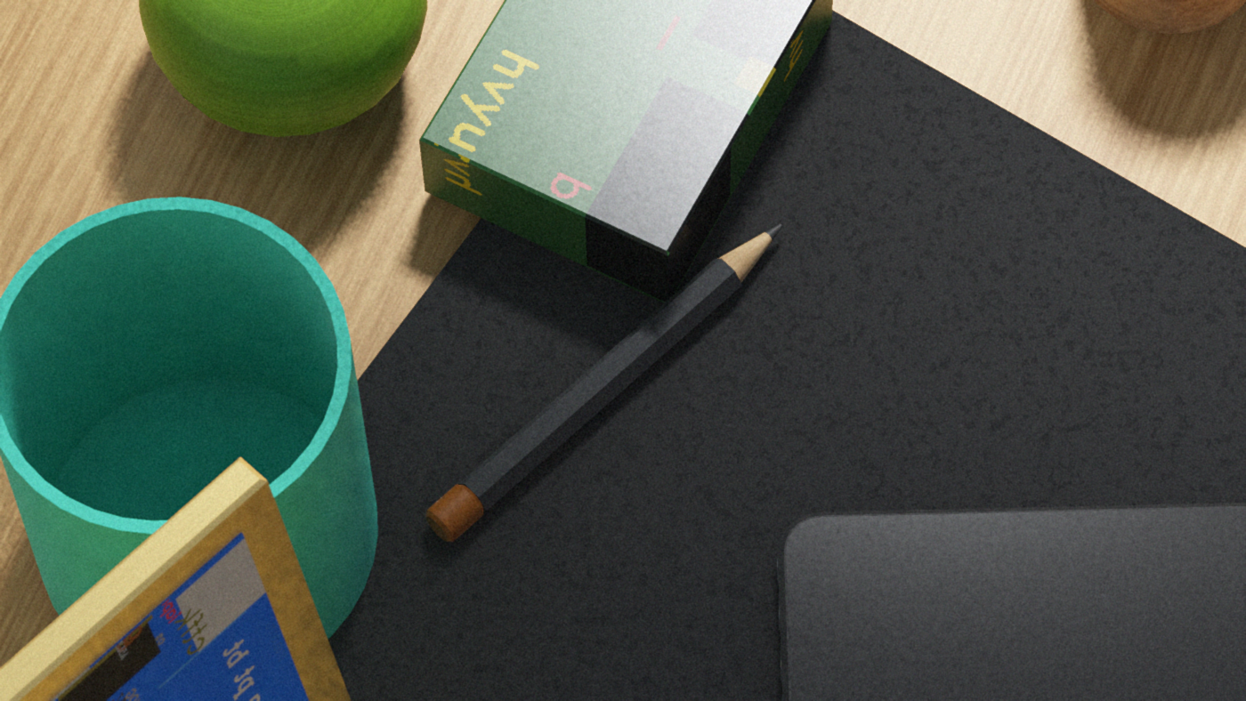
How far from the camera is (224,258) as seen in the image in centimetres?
104.5

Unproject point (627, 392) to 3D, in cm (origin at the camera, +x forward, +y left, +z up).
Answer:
(111.0, -0.1, -1.0)

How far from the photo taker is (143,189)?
1.138m

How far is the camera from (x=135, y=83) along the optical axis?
115.1 centimetres

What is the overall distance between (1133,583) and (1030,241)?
3.80 inches

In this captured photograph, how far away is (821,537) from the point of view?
3.559ft

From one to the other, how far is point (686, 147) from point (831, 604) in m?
0.117

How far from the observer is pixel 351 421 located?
102.0 cm

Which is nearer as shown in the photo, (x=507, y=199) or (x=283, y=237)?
(x=283, y=237)

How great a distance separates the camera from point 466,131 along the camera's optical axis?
1108 millimetres

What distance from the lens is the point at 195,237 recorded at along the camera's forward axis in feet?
3.404

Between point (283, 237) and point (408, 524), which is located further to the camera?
point (408, 524)

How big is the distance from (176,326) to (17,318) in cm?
6.4

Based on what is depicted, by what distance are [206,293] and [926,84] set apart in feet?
0.650

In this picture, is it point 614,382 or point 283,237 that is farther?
point 614,382

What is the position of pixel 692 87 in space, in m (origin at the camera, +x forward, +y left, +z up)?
(1.113, -0.017, 0.064)

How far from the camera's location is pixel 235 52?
3.589 ft

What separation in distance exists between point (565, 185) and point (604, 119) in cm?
2.0

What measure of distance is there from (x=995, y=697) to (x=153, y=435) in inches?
8.34

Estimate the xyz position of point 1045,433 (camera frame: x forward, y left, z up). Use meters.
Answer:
(1.104, -0.102, -0.020)

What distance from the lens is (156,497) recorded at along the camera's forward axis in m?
1.096
